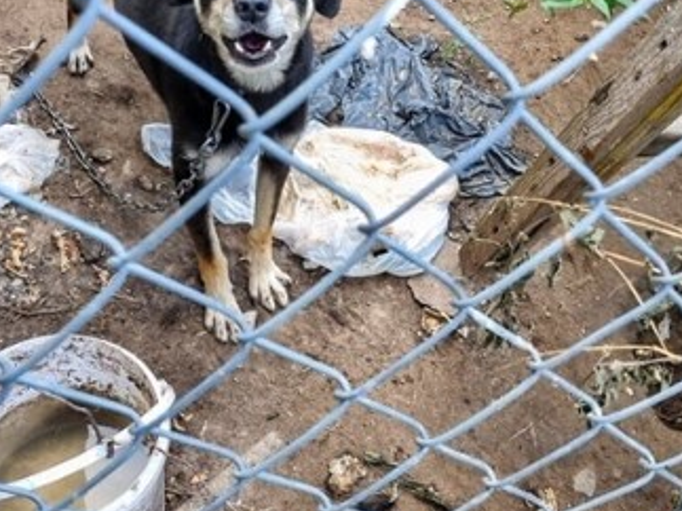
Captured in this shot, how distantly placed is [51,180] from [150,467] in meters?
1.54

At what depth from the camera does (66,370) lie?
274cm

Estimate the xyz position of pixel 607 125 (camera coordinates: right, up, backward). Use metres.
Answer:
(0.67, 0.33, -2.67)

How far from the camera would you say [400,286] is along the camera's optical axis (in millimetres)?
3672

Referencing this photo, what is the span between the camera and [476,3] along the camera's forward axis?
4.69 m

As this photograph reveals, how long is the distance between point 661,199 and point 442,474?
1.41 m

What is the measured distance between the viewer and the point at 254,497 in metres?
3.03

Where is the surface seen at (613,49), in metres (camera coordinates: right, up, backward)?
(1.19, 0.90, -4.67)

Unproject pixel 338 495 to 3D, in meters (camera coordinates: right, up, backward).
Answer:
(-0.01, -0.70, -3.03)

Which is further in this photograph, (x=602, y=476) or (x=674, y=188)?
(x=674, y=188)

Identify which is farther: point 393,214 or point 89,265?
point 89,265

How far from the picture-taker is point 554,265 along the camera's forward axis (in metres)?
3.25

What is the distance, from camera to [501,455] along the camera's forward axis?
3.19 m

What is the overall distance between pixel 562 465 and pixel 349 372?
727 millimetres

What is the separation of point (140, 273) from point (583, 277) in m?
2.83

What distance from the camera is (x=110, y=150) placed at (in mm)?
3860

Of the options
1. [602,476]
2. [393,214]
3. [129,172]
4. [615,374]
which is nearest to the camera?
[393,214]

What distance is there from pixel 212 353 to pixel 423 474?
0.81 m

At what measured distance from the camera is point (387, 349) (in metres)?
3.51

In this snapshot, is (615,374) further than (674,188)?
No

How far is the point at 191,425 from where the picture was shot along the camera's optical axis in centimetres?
319

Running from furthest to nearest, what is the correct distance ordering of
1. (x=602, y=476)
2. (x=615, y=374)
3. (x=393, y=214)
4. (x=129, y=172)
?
(x=129, y=172)
(x=602, y=476)
(x=615, y=374)
(x=393, y=214)

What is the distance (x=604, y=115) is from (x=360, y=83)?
1622 millimetres
